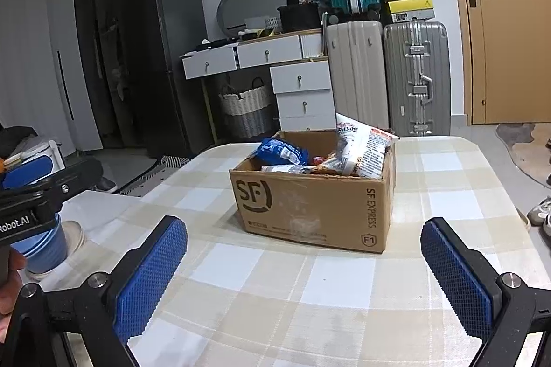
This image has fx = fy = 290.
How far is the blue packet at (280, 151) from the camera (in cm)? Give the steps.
Actual span ≈ 7.7 cm
Edges: (253, 152), (307, 151)
Span in pixels = √((307 − 253)² + (152 − 151)²) = 54 px
Depth = focal length × actual span / span in pixels = 290 × 7.7 / 54 = 41.4 cm
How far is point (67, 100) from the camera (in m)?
2.559
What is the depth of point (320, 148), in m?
0.472
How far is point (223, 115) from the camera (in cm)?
216.0
